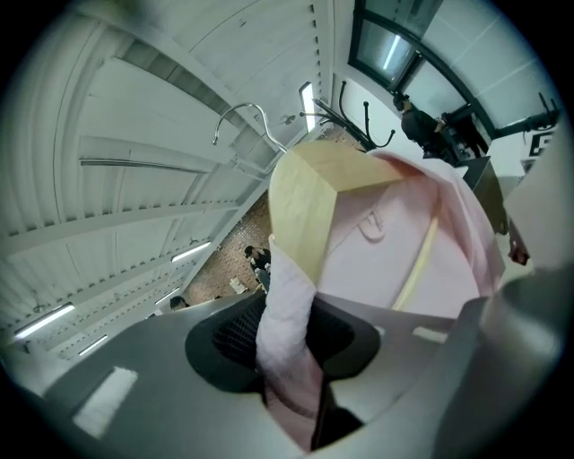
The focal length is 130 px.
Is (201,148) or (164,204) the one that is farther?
(164,204)

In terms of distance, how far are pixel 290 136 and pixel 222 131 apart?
1979 millimetres

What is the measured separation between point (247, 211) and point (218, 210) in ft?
3.03

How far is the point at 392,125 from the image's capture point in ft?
5.36

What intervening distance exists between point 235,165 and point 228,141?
50.0cm

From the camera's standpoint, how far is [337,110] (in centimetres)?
244.4

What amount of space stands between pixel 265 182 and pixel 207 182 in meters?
1.53

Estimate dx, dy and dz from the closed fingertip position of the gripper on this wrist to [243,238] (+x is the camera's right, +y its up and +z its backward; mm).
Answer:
(-1197, -289, -3774)

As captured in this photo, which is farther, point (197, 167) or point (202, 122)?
point (197, 167)

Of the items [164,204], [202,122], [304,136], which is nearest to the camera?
[202,122]

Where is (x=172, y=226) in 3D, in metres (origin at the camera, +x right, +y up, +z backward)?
(-2.241, 0.019, -2.286)

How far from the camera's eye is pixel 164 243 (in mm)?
2426

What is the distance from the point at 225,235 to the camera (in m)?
3.97

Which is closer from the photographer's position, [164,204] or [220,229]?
[164,204]

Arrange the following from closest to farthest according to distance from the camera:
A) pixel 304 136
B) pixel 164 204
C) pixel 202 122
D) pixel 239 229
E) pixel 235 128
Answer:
pixel 202 122 → pixel 235 128 → pixel 164 204 → pixel 304 136 → pixel 239 229

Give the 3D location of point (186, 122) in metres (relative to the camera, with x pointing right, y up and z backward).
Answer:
(-0.828, 0.892, -0.824)

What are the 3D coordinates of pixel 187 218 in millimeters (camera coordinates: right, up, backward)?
(-2037, 192, -2529)

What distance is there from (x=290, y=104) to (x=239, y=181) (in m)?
1.93

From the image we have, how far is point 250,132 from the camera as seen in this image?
193.1 centimetres

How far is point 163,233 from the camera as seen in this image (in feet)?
7.20

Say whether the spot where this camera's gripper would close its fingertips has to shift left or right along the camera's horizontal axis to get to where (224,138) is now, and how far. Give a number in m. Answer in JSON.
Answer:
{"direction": "left", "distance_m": 0.682}

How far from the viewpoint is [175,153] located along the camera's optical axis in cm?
101.1

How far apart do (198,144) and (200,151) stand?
86 mm

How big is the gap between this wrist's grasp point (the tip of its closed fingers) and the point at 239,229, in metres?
3.99

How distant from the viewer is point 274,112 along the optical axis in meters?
1.87

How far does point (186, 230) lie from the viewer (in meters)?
2.86
